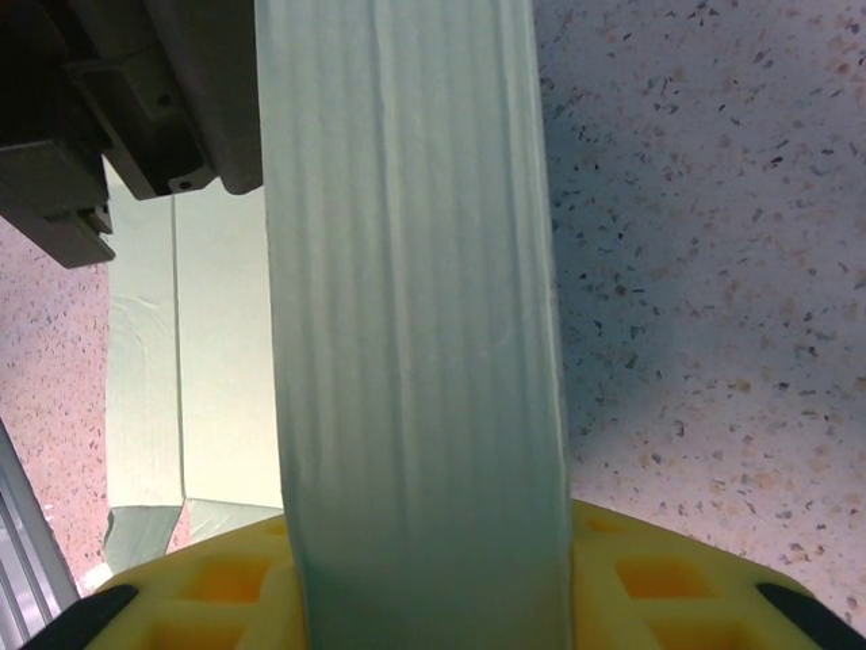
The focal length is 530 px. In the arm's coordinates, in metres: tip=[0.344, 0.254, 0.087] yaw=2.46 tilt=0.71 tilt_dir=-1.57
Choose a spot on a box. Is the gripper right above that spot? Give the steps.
Box: at (407, 298)
Going straight down, the gripper lands at: (442, 527)
Gap right in the image ≈ 0.010 m, after correcting for the viewing angle (in raw pixels, the point is left of the landing spot)
Gap up in the image ≈ 0.037 m
Image right, in the arm's axes = (cos(yaw), sin(yaw)) = (cos(2.46), sin(2.46)) = (-0.777, 0.630)
Image up, in the arm's axes = (-sin(yaw), cos(yaw)) = (-0.630, -0.777)
Move = gap right · image right + gap up · image up = 0.010 · (-0.777, 0.630) + 0.037 · (-0.630, -0.777) = (-0.031, -0.022) m
Target = tip + move = (0.344, 0.254) + (-0.031, -0.022) = (0.313, 0.232) m
Length of the move = √((-0.031)² + (-0.022)²) = 0.038 m
Lined up (within 0.02 m)? 0.038 ≥ 0.02, so no
